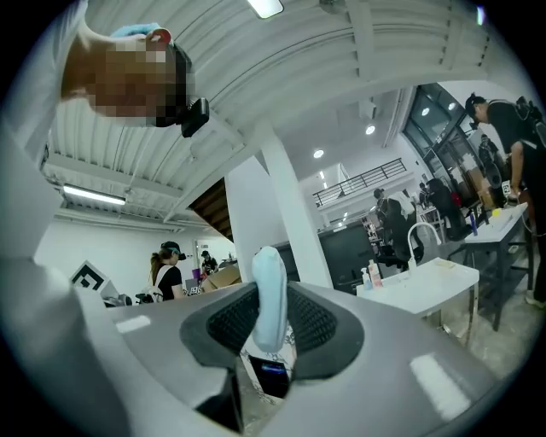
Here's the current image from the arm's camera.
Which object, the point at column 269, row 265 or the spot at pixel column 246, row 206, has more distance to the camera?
the spot at pixel column 246, row 206
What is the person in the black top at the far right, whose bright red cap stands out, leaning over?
The person's cap is black rather than bright red, and they are leaning over a table.
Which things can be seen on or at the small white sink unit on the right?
A curved white faucet and some bottles.
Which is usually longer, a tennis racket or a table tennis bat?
A tennis racket is usually longer than a table tennis bat.
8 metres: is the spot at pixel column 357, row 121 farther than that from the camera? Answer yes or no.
no
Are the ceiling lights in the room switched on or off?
The ceiling lights are switched on.
